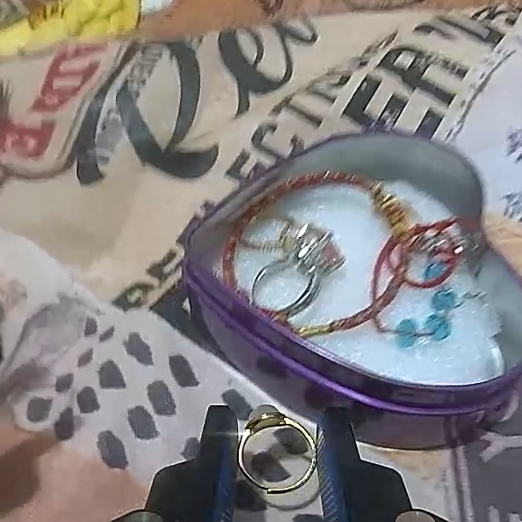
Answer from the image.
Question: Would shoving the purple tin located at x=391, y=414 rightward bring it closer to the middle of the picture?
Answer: no

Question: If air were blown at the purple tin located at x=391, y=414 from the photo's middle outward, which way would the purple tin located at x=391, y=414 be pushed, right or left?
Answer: right

